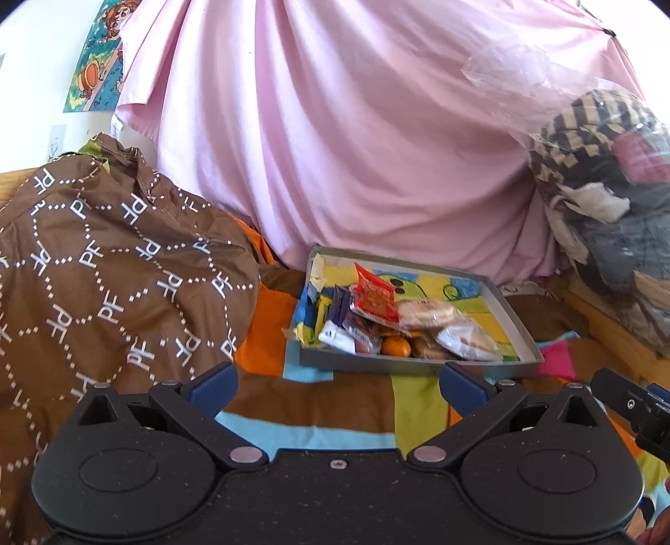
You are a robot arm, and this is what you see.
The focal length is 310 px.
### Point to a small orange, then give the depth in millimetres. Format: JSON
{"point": [396, 347], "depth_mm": 380}

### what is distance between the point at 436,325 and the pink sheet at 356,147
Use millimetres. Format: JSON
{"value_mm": 337}

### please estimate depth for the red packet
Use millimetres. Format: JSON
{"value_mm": 433}

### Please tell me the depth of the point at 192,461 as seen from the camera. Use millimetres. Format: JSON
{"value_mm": 54}

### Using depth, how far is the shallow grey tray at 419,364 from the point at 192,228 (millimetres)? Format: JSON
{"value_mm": 326}

